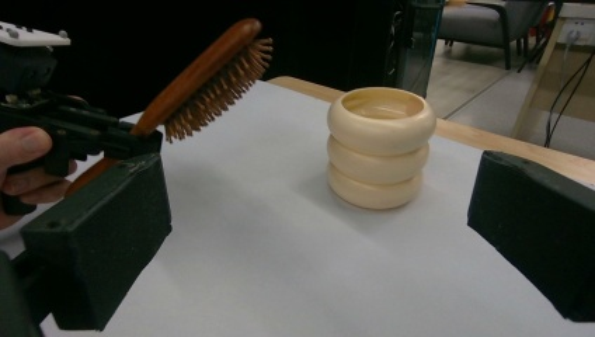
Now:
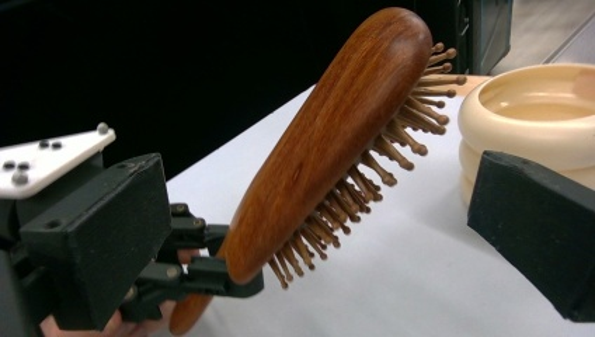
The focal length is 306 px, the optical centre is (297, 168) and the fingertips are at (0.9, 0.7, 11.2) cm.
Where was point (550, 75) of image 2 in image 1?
[393, 96]
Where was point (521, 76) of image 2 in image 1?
[375, 93]
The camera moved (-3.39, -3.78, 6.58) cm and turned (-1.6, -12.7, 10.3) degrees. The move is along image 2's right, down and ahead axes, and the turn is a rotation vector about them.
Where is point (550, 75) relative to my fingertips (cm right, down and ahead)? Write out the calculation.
Same point in image 1: (393, 96)
Lens distortion: small
With the camera's turn undone = (393, 96) rotated by (1.6, 12.7, -10.3) degrees = (458, 55)
Parallax in x = 458 - 550 = -92 px
Pixels from centre = 458 - 297 = 161 px
Depth = (focal length * move right - pixels from centre * move ahead) / parallax = (306 * (-3.39) - 161 * 6.58) / (-92) = (-1037.34 - 1059.38) / (-92) = -2096.72 / (-92) = 22.8 cm
Right of the camera ~ 19.1 cm
Down from the camera ~ -7.0 cm
From the fingertips = (right, down, depth) - fingertips = (19.1, -7.0, 22.8) - (0.9, 0.7, 11.2) = (18.2, -7.7, 11.6) cm
Is that point where the fingertips would close? no
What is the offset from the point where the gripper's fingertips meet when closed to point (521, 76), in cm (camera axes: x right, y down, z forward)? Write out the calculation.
Same point in image 1: (375, 93)
Lens distortion: small
With the camera's turn undone = (375, 93) rotated by (1.6, 12.7, -10.3) degrees = (436, 57)
Parallax in x = 436 - 521 = -85 px
Pixels from centre = 436 - 297 = 139 px
Depth = (focal length * move right - pixels from centre * move ahead) / parallax = (306 * (-3.39) - 139 * 6.58) / (-85) = (-1037.34 - 914.62) / (-85) = -1951.96 / (-85) = 23.0 cm
Right of the camera ~ 17.0 cm
Down from the camera ~ -7.0 cm
From the fingertips = (right, down, depth) - fingertips = (17.0, -7.0, 23.0) - (0.9, 0.7, 11.2) = (16.1, -7.7, 11.8) cm
Is that point where the fingertips would close? no
